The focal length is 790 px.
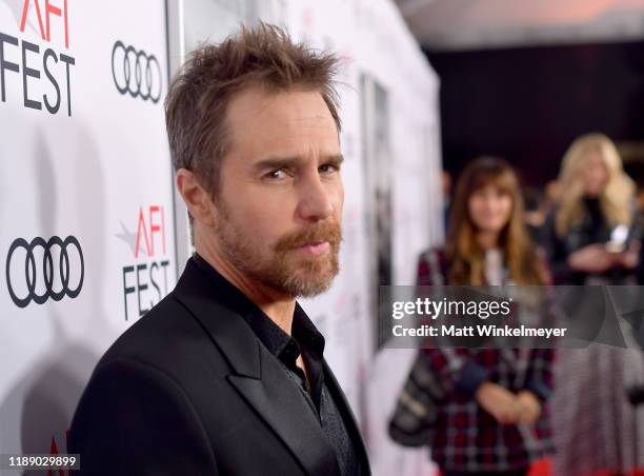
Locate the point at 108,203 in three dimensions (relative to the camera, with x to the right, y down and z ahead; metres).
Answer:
(-0.30, -0.05, 1.12)

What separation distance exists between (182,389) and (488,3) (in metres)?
6.38

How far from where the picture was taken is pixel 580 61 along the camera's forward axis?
654cm

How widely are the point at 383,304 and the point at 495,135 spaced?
4.72 metres

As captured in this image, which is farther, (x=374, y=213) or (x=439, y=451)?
(x=374, y=213)

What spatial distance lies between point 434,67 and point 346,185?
465 centimetres

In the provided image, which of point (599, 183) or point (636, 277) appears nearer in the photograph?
point (636, 277)

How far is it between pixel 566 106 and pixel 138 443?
6360 mm

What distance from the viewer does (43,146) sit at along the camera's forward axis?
96cm

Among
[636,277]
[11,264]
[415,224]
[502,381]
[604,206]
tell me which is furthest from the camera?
[415,224]

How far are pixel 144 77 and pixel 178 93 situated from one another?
0.28 meters

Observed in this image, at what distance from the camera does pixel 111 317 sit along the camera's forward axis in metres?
1.13

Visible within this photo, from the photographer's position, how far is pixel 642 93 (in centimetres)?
633

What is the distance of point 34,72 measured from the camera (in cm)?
94

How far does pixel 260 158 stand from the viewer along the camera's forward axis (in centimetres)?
94

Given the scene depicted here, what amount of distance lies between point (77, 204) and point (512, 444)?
5.38 ft

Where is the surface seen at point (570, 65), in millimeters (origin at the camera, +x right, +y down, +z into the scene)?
(2058, -1423, 6570)

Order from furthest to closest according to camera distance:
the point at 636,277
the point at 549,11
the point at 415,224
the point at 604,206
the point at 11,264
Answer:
the point at 549,11, the point at 415,224, the point at 604,206, the point at 636,277, the point at 11,264

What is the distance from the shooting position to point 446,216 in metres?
6.35

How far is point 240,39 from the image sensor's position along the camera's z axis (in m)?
0.98

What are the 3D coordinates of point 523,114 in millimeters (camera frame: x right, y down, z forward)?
(1687, -1035, 6652)

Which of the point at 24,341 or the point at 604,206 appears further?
the point at 604,206

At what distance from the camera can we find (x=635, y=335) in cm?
214
